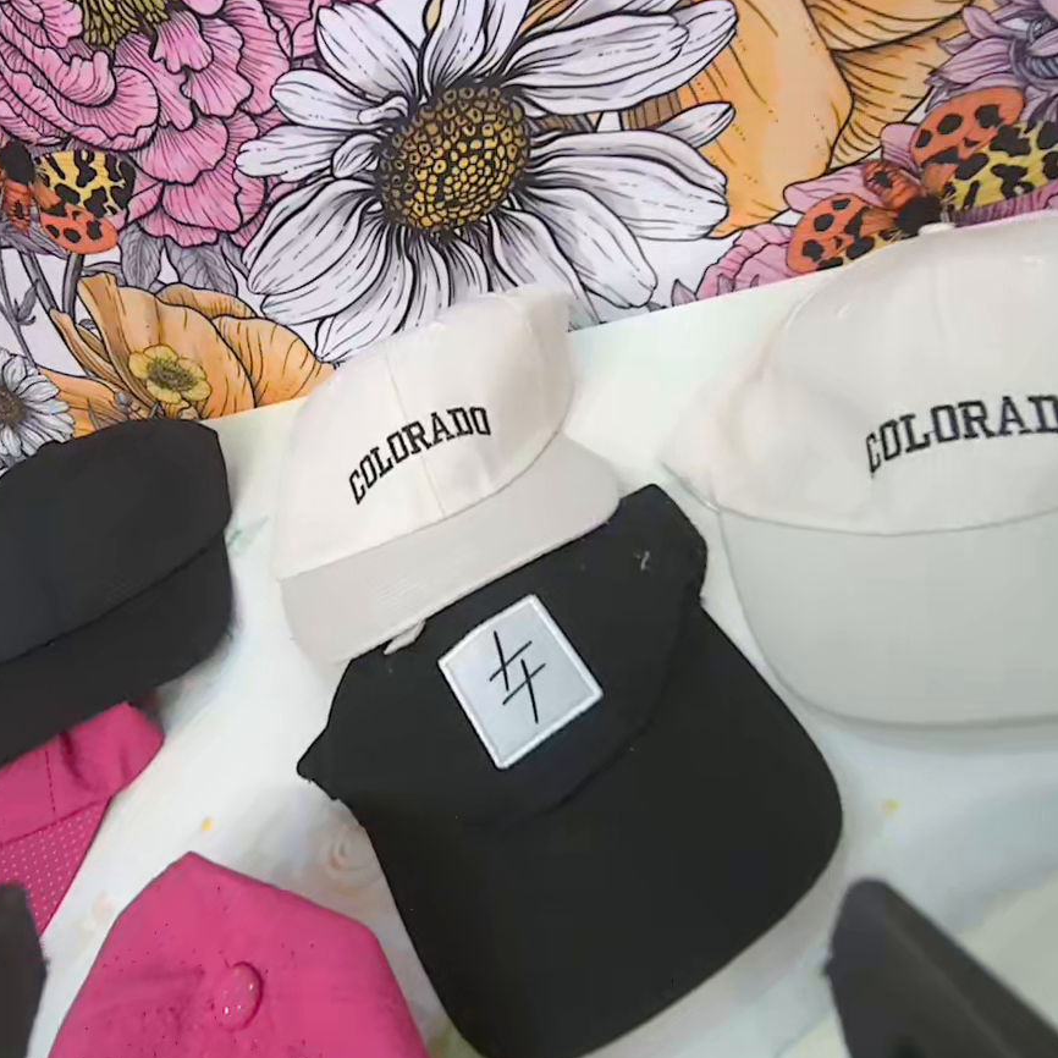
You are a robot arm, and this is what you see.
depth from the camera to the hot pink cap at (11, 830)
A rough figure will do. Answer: Looks like 41 centimeters.
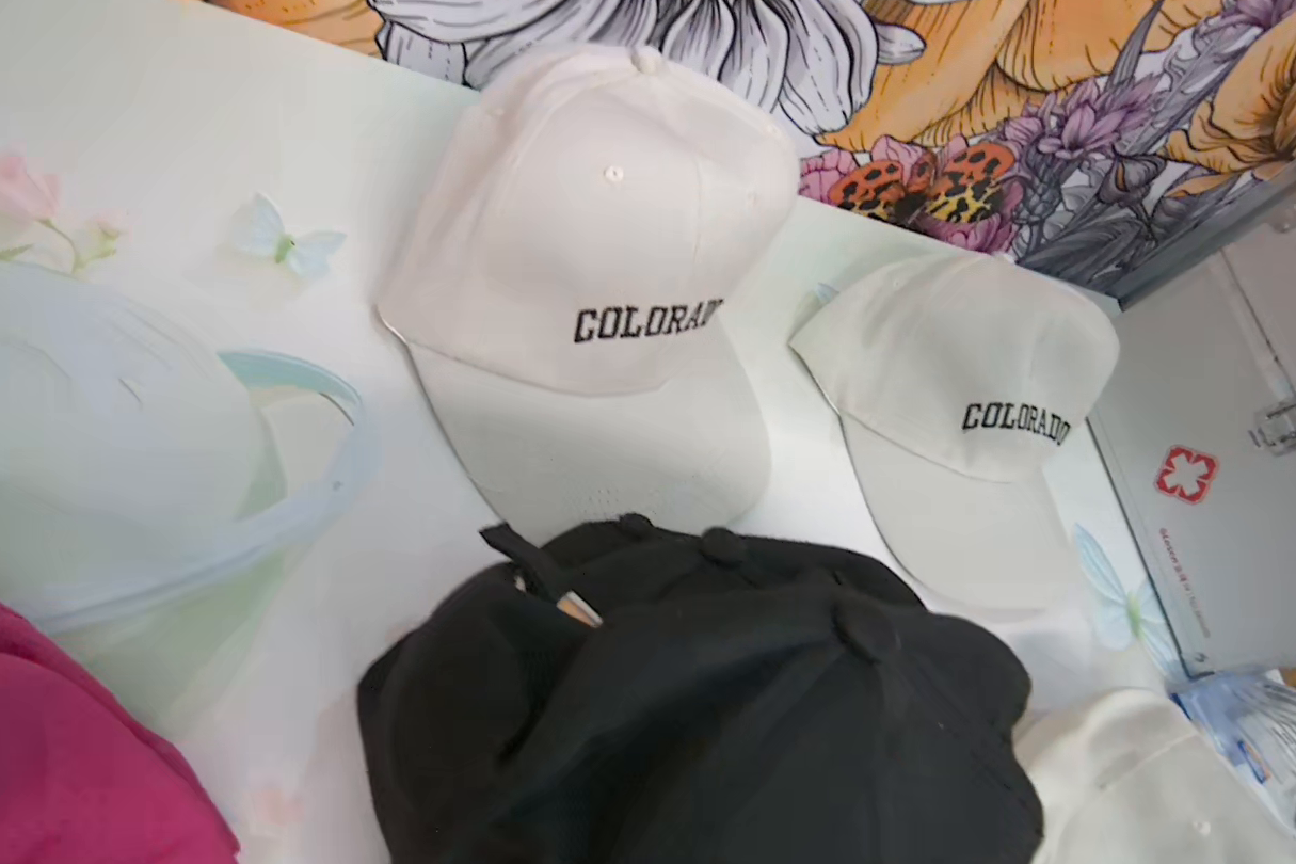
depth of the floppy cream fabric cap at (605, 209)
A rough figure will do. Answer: Looks like 29 centimeters.
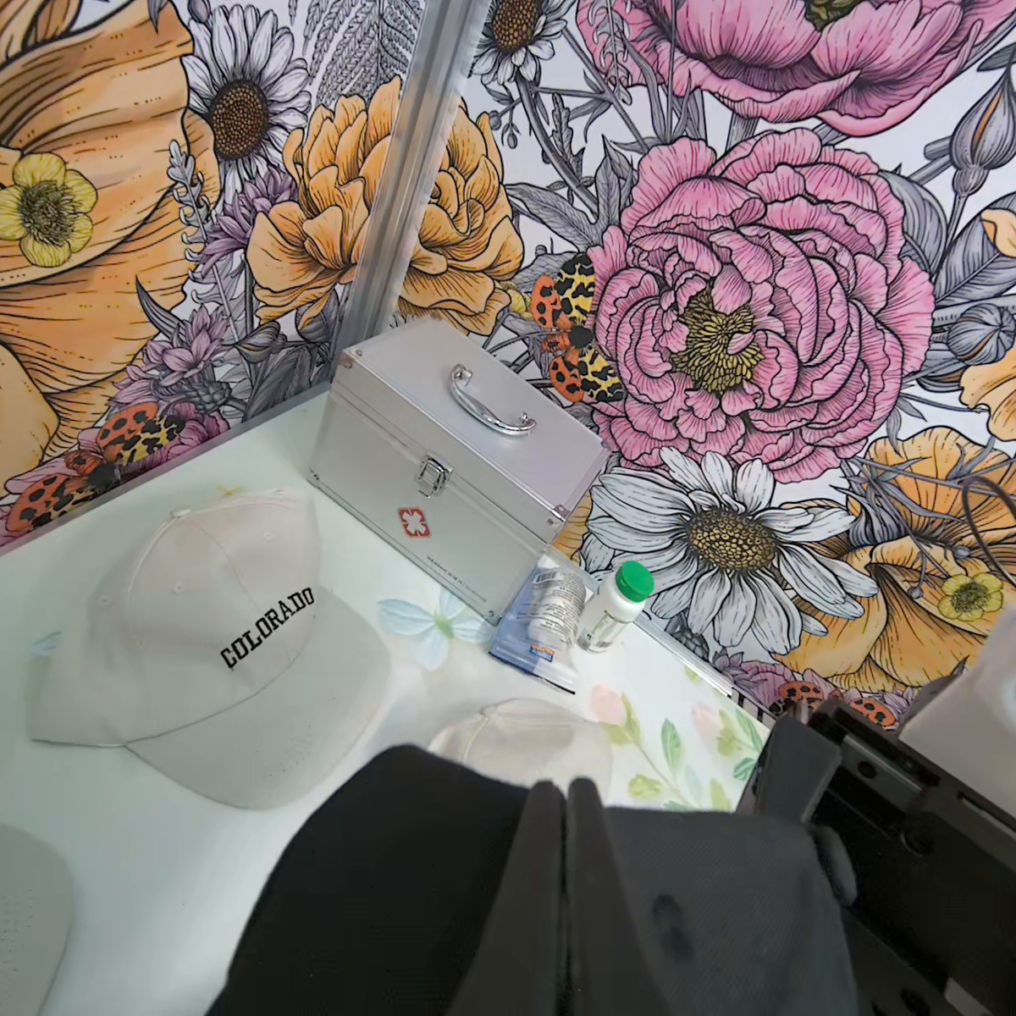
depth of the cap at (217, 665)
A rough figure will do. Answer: Looks like 42 centimeters.
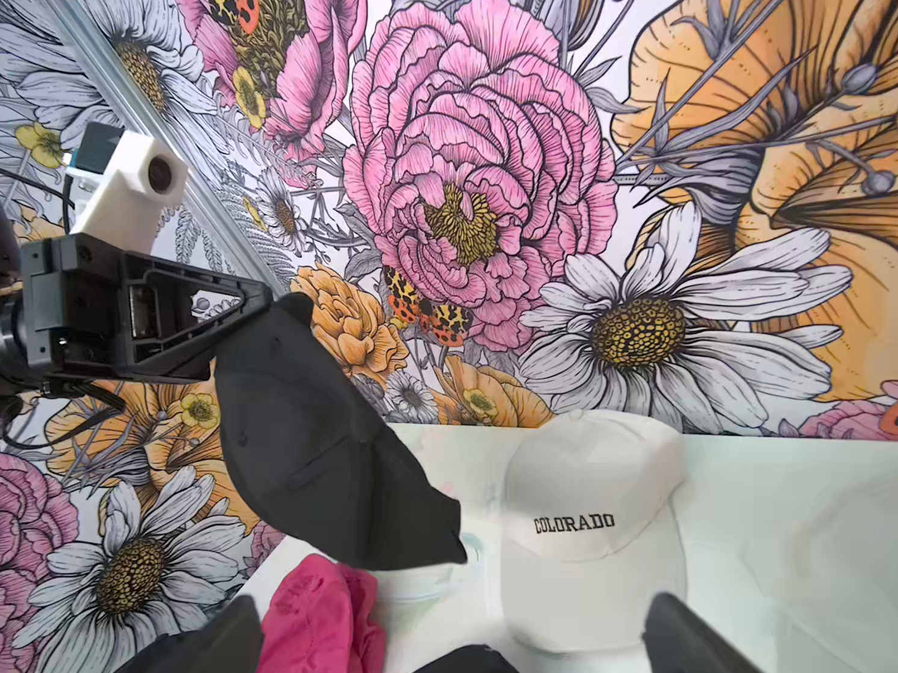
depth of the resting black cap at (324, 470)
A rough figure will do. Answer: Looks like 23 centimeters.
